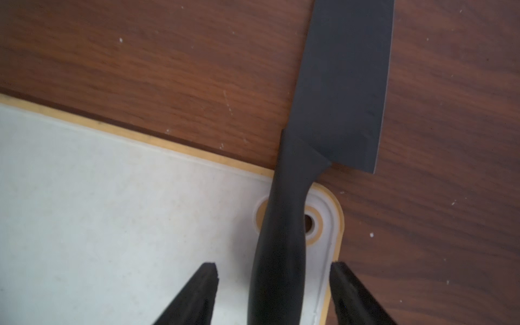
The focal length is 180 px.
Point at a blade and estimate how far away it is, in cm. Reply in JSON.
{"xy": [340, 94], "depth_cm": 13.4}
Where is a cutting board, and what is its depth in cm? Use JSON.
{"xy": [123, 207], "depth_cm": 11.1}
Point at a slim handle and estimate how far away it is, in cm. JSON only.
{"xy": [279, 264], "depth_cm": 10.6}
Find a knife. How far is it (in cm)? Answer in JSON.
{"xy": [331, 131], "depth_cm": 13.2}
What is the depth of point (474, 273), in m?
0.141
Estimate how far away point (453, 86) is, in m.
0.153
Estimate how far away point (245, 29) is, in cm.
13.2
